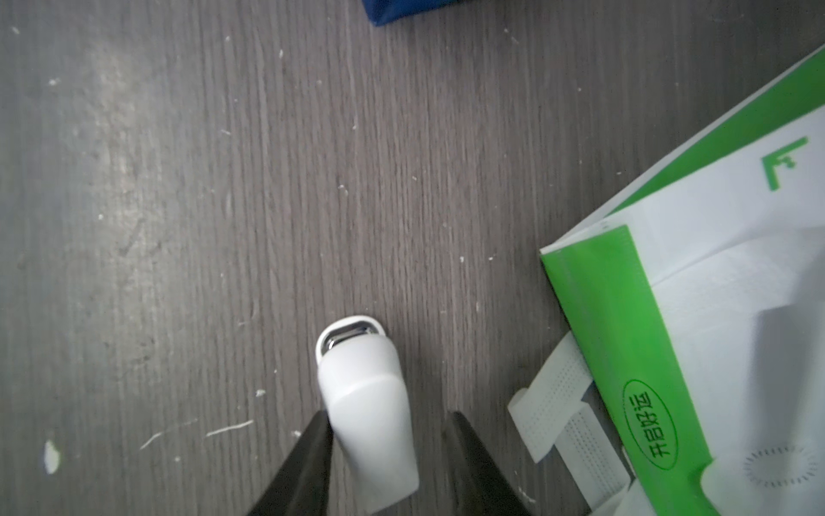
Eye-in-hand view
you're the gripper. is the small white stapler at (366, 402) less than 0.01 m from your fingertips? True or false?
False.
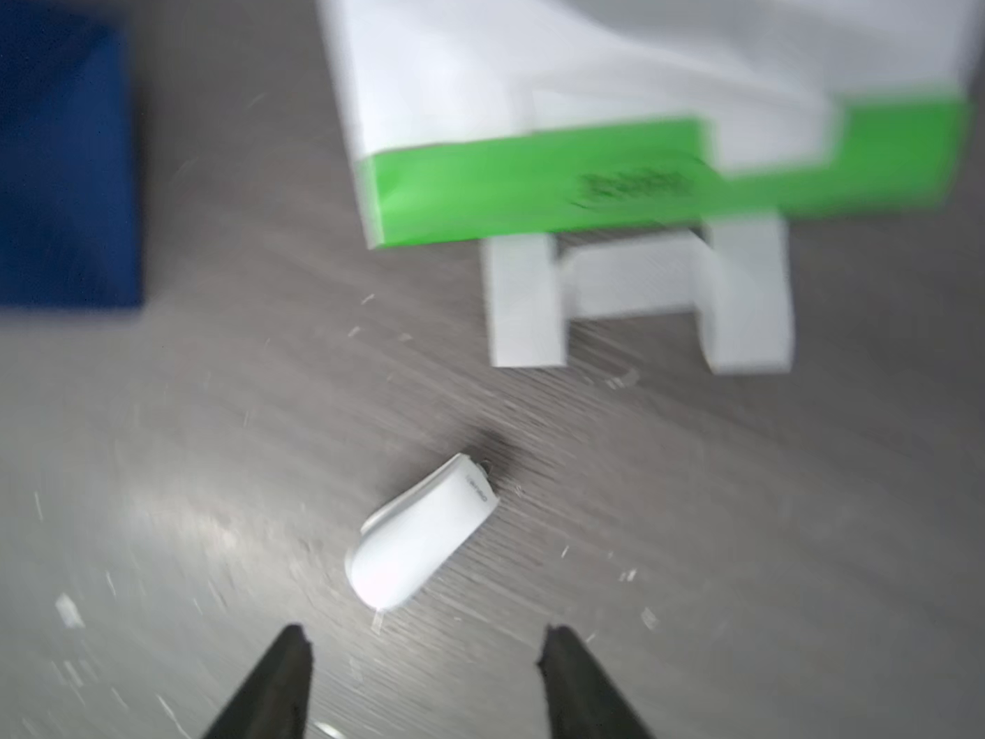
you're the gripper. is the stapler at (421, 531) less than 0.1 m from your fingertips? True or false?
True.
